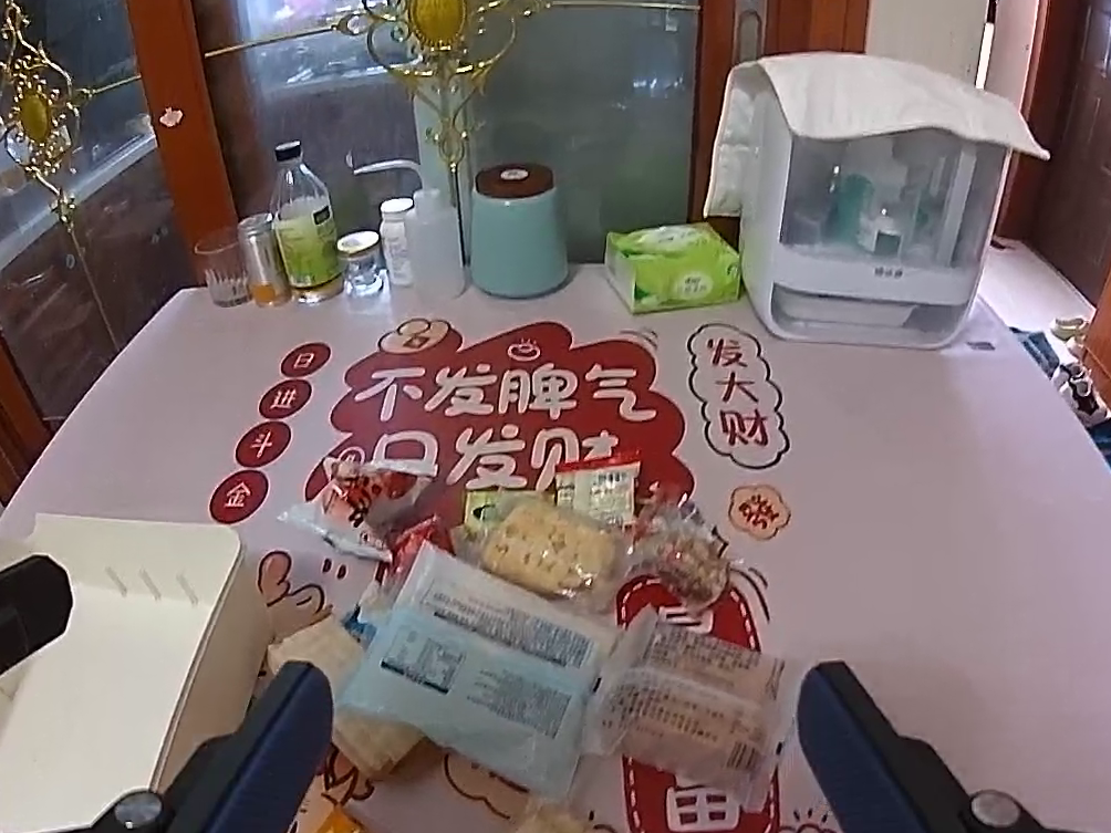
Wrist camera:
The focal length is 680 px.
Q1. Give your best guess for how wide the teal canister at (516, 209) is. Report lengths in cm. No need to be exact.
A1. 10

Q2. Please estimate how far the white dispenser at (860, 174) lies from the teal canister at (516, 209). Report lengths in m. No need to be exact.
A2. 0.36

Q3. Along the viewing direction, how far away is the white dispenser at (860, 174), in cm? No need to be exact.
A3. 56

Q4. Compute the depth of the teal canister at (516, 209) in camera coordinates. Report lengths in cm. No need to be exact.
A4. 68

